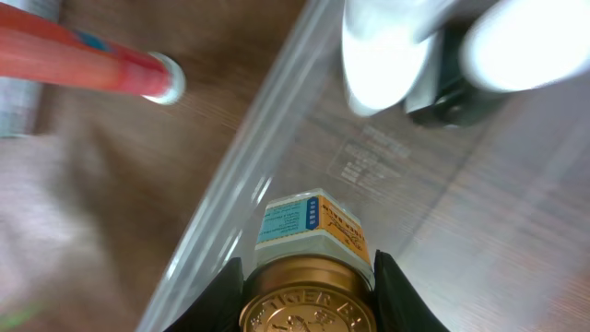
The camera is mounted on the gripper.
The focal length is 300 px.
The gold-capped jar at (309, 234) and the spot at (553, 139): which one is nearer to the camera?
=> gold-capped jar at (309, 234)
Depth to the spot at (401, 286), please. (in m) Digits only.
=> 0.072
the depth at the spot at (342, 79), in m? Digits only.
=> 0.207
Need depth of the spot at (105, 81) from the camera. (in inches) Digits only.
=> 6.3
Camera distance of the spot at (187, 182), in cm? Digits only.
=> 23.3
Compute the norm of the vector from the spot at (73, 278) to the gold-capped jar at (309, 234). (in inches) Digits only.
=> 10.7
